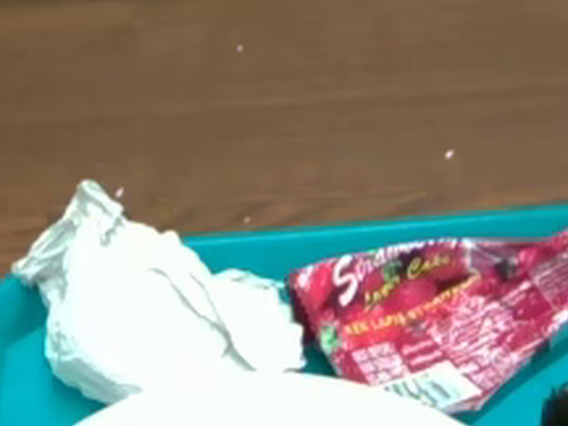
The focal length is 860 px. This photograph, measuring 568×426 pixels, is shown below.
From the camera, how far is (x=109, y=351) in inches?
11.30

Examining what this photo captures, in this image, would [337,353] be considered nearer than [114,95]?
Yes

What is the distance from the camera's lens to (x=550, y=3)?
22.50 inches

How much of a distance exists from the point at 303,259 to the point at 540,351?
92 millimetres

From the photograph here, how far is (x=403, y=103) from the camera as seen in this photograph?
1.559ft

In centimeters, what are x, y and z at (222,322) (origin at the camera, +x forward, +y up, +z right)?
(29.7, -3.7, -2.2)

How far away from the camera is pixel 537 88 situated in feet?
1.596

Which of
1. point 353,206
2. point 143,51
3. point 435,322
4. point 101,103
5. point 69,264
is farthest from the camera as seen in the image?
point 143,51

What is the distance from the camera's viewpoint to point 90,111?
472 mm

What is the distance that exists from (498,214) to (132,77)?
9.22 inches

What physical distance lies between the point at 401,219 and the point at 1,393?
0.188 meters

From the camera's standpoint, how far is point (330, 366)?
0.311 meters

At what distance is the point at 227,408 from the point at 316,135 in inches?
7.95

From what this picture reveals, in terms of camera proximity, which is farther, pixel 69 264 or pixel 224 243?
pixel 224 243

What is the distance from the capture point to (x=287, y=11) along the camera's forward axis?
0.571 metres

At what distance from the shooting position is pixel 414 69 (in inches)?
19.88

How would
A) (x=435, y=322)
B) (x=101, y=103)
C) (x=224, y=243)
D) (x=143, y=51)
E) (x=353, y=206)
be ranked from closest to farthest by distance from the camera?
(x=435, y=322) → (x=224, y=243) → (x=353, y=206) → (x=101, y=103) → (x=143, y=51)

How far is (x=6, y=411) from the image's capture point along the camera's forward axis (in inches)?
11.83

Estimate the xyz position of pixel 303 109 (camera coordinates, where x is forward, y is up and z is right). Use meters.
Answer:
(0.471, 0.057, 0.010)

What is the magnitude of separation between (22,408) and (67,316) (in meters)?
0.040

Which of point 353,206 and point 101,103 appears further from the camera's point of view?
point 101,103

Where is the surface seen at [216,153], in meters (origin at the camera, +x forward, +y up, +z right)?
(0.437, 0.030, -0.035)

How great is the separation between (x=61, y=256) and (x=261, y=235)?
0.089 m
